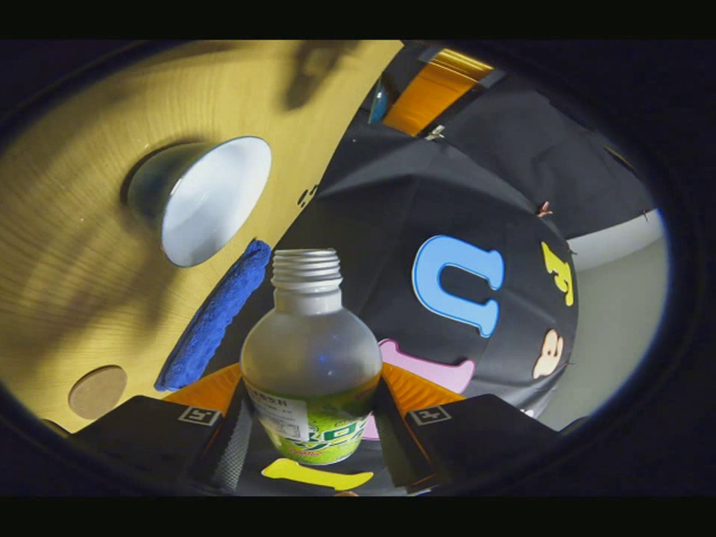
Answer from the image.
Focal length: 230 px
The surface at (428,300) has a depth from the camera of 53 centimetres.
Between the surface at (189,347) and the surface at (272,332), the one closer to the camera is the surface at (272,332).
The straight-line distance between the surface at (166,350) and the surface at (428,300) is 54 centimetres.
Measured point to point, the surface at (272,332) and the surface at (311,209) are 56 centimetres apart.
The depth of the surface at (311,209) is 60 centimetres.
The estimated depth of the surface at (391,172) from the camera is 61 centimetres.
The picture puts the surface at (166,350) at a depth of 17 centimetres.
